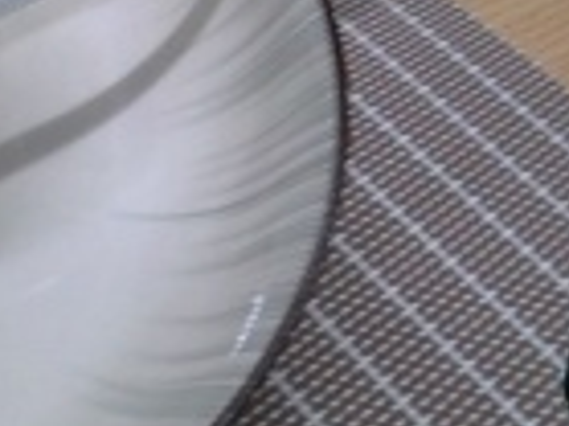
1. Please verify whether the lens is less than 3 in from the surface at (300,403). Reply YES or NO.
NO
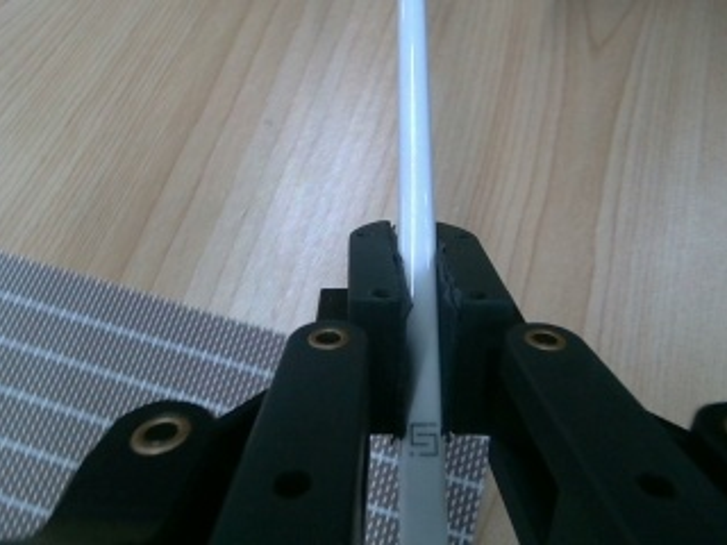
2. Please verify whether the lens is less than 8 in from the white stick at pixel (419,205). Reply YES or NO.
YES
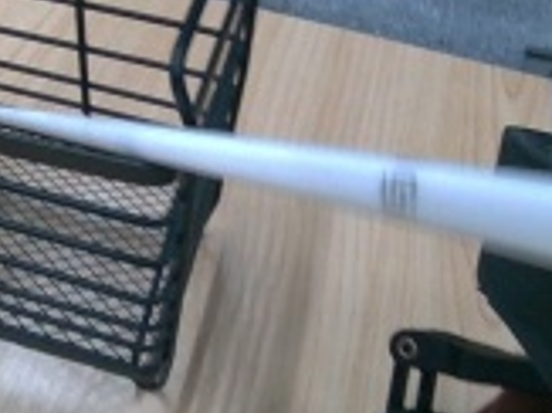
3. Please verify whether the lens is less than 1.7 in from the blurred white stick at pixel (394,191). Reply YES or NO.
NO
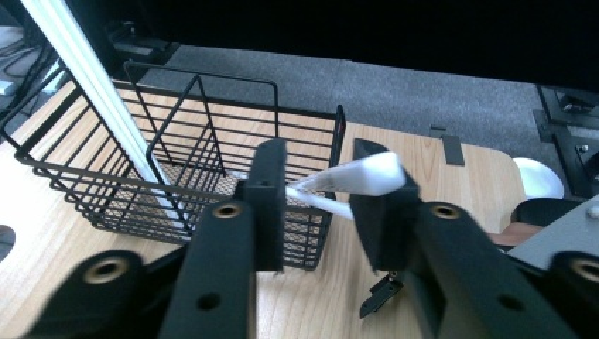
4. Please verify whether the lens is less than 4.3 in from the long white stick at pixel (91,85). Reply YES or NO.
NO
